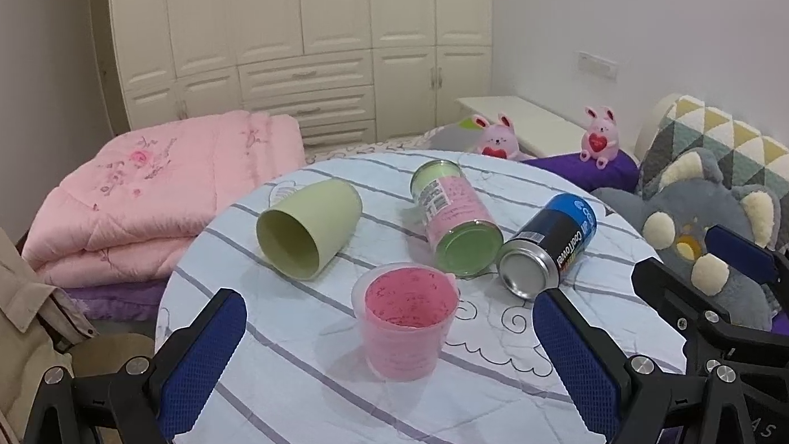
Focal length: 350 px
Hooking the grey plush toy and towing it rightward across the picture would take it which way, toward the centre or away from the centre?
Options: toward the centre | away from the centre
away from the centre
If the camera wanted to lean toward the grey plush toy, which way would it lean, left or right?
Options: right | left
right
